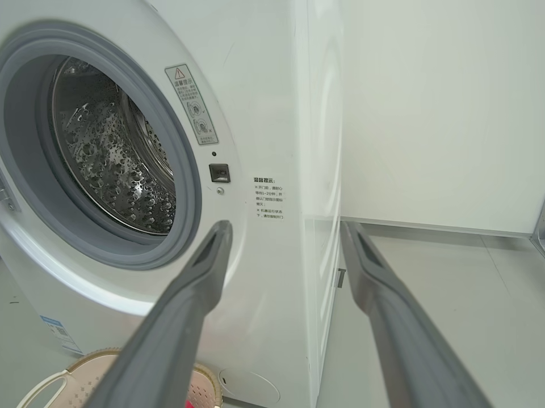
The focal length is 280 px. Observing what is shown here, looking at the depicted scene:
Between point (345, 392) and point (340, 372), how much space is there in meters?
0.04

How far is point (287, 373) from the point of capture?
41.9 cm

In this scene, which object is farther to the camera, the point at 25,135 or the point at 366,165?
the point at 366,165

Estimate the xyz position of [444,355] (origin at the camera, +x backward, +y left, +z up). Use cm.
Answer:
(-5.9, -3.9, -3.4)

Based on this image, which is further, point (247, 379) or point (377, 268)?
point (247, 379)

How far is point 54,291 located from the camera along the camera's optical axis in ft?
1.64

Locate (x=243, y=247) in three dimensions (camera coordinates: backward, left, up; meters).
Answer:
(-0.326, 0.035, -0.051)

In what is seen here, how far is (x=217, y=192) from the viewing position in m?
0.32

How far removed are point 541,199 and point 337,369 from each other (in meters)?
0.76

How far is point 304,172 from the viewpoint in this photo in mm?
280

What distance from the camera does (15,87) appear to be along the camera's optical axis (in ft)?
1.20

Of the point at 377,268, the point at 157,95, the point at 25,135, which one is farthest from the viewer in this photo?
the point at 25,135

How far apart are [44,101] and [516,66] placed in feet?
3.27

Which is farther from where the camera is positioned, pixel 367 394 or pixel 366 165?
pixel 366 165

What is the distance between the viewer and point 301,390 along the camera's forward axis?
0.43 meters

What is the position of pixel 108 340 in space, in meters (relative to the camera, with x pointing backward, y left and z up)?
(-0.526, 0.326, -0.270)

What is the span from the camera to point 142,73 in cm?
29.6

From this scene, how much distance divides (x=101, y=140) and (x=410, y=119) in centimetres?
81.7

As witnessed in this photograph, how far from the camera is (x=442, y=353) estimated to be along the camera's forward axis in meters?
0.06

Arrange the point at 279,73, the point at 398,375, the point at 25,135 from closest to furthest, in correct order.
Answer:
the point at 398,375
the point at 279,73
the point at 25,135

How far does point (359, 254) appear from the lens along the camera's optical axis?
94 mm

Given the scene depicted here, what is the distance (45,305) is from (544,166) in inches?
49.72

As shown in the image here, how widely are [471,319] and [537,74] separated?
62.3 centimetres
